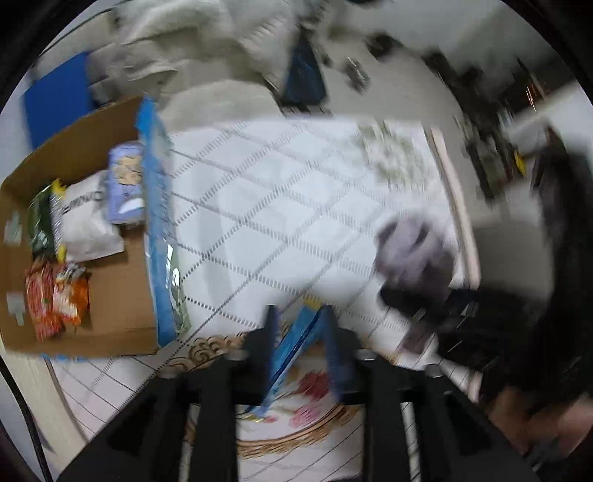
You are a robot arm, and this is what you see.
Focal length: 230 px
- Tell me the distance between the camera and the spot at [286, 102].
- Roughly 98.1 centimeters.
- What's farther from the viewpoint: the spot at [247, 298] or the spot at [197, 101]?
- Looks like the spot at [197, 101].
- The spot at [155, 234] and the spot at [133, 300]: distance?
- approx 12.8 centimeters
